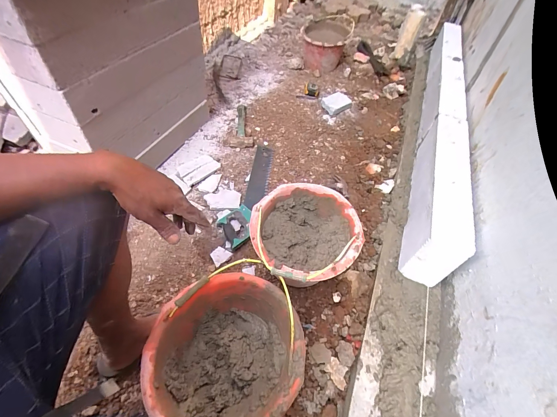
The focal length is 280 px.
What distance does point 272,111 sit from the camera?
144.3 cm

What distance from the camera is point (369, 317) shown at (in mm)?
746

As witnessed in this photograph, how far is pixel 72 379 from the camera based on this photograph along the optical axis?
0.626m

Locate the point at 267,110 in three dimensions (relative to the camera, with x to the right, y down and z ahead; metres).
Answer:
(-0.060, -0.513, 1.447)

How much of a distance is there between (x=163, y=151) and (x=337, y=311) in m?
0.906

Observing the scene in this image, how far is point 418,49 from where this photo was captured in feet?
7.315

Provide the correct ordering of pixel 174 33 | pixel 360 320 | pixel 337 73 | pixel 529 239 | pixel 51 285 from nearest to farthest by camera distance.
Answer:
pixel 51 285 < pixel 529 239 < pixel 360 320 < pixel 174 33 < pixel 337 73

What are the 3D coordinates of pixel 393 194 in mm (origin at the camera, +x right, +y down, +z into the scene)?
(451, -57, 1084)

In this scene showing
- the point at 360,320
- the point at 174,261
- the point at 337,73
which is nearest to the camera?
the point at 360,320

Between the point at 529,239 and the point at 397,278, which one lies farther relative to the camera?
the point at 397,278

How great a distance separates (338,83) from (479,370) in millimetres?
1616

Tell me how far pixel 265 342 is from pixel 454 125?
38.40 inches

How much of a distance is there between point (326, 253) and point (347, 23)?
7.380 feet

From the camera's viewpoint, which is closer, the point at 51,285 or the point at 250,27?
the point at 51,285

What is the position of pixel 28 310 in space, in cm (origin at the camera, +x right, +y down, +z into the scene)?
(-30.8, 12.6, 34.2)

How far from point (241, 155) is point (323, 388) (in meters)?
0.899

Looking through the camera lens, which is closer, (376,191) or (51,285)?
(51,285)

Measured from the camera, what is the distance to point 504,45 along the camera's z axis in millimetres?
1043

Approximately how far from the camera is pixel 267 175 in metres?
1.113

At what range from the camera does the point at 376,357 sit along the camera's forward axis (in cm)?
69.0

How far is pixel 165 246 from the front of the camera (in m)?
0.883

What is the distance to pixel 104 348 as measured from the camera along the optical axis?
22.43 inches

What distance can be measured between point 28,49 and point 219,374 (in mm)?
833
